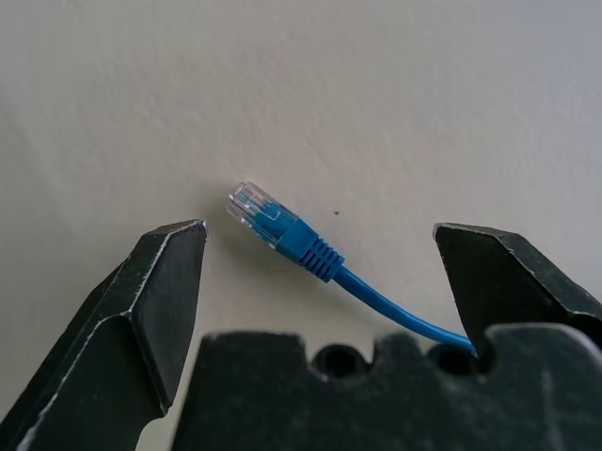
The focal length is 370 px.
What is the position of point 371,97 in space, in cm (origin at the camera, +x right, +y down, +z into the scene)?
(2.8, -4.8, 14.2)

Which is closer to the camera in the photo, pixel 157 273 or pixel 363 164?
pixel 157 273

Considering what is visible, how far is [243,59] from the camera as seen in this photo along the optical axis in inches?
5.17

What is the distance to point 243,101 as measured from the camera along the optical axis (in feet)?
0.429

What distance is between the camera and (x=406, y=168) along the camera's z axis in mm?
145

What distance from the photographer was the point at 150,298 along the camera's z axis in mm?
64

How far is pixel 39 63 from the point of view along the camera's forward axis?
118mm

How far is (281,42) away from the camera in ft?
0.442

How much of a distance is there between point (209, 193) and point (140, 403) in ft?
0.250

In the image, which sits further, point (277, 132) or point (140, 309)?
point (277, 132)

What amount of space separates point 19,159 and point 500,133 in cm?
17.5

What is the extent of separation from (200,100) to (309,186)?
0.157ft

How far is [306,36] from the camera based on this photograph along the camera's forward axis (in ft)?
0.449

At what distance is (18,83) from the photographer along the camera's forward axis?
116 mm

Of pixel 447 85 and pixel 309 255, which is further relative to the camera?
pixel 447 85

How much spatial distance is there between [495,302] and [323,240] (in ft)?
0.194

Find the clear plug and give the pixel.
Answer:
[252, 209]

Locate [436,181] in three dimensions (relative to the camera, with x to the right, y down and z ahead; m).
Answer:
(0.055, -0.017, 0.148)
